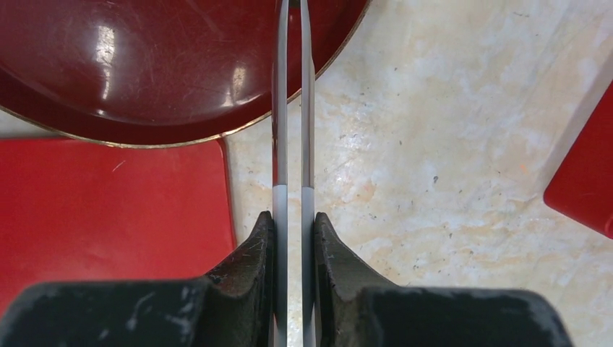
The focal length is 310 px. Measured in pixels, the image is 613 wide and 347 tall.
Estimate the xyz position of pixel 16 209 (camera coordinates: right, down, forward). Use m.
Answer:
(-0.211, 0.025, 0.225)

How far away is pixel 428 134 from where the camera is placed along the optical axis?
0.239 m

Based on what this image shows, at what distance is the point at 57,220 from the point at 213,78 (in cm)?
16.0

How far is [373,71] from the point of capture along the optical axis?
8.67 inches

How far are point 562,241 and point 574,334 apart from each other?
0.121m

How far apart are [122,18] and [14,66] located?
7.6cm

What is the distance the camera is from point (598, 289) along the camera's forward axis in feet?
0.998

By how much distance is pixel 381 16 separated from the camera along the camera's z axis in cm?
20.8

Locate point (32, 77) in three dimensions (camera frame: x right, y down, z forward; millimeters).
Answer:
(-177, -63, 200)

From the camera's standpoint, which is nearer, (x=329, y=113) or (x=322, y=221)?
(x=322, y=221)

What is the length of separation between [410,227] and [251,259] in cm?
20.6

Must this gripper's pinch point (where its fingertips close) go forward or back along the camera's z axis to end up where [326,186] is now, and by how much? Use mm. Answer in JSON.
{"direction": "forward", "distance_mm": 97}

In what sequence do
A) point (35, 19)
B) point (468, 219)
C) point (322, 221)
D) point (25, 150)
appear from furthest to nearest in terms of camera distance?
1. point (468, 219)
2. point (25, 150)
3. point (35, 19)
4. point (322, 221)

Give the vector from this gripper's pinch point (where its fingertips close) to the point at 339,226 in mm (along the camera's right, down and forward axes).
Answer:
(31, 22, 110)

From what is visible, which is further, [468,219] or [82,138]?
[468,219]

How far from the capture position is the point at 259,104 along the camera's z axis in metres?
0.209

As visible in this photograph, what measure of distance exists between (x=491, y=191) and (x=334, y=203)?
132 mm

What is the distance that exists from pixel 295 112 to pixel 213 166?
70 mm

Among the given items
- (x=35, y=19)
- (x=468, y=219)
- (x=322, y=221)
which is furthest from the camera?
(x=468, y=219)

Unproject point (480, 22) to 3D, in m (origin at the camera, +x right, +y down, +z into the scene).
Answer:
(0.120, -0.106, 0.214)

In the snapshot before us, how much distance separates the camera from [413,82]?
0.737 ft

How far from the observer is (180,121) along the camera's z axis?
0.215 m

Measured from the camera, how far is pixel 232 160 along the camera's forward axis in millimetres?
233

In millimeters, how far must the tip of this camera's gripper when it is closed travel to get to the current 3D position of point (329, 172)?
99

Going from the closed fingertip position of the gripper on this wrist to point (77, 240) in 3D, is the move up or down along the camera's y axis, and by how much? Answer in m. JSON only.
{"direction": "down", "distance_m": 0.029}

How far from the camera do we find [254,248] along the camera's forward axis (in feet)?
0.320

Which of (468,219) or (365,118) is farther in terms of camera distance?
(468,219)
